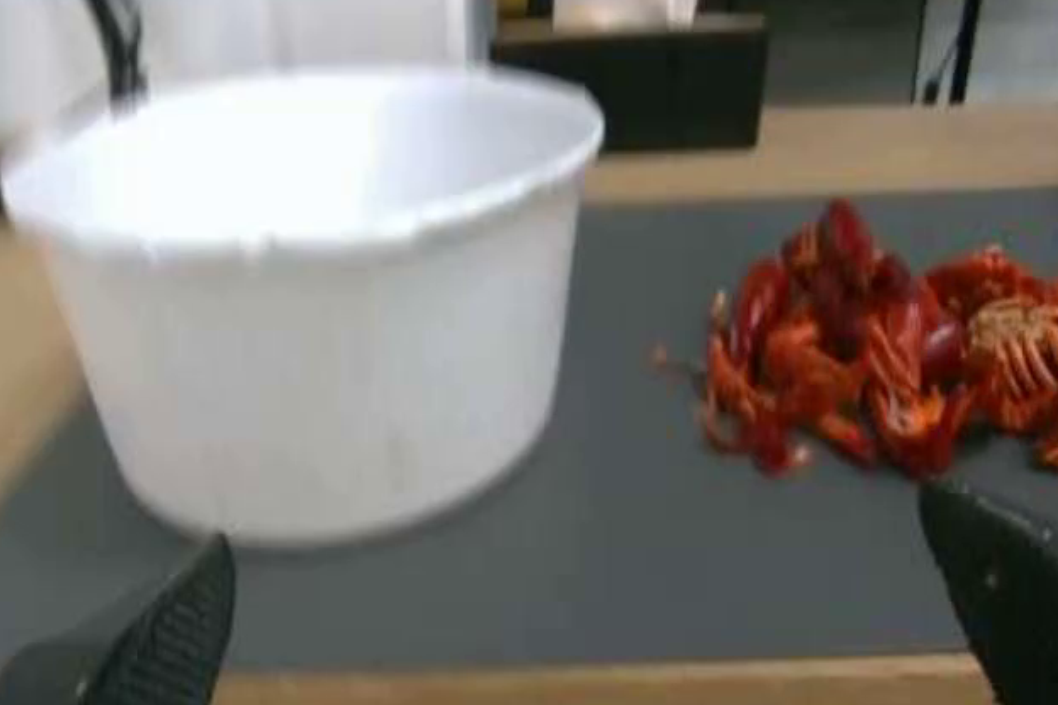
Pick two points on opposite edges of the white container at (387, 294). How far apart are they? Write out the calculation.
True size ≈ 16.9 cm
Edge pixels: (75, 342), (571, 266)
Size in the image = √((571 - 75)² + (342 - 266)²) = 502 px
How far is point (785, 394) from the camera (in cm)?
35.6
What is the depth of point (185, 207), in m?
0.39
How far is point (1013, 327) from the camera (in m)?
0.35
